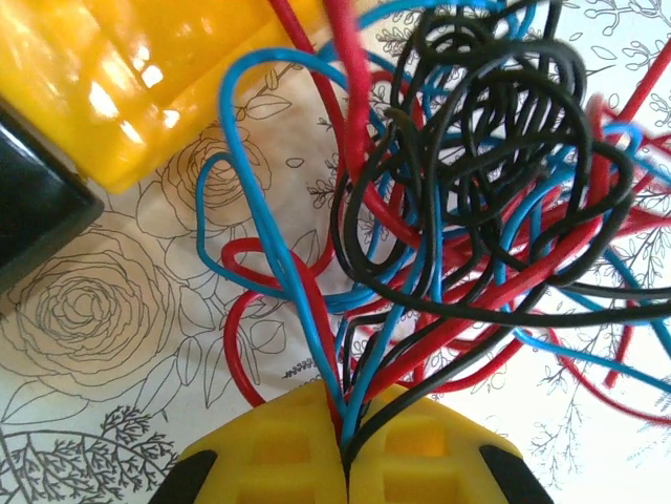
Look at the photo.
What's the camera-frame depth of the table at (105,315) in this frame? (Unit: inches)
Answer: 3.6 inches.
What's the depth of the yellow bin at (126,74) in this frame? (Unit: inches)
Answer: 2.3 inches.
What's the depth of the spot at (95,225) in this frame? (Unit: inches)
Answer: 3.6 inches.
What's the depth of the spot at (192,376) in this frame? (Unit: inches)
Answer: 3.8 inches.
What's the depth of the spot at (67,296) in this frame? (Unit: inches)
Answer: 3.5 inches.
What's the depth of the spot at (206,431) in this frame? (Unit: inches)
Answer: 3.8 inches.
